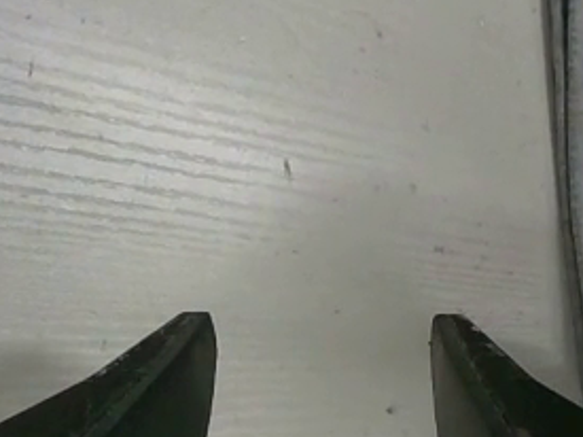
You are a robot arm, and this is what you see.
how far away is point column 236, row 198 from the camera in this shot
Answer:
Its depth is about 20.3 cm.
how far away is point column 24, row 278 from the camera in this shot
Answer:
Its depth is about 17.3 cm.
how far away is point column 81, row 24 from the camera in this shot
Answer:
Its depth is about 18.3 cm.
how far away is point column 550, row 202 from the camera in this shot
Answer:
Its depth is about 27.4 cm.
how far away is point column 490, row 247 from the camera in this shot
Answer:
Its depth is about 25.5 cm.
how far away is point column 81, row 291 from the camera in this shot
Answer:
Its depth is about 18.0 cm.
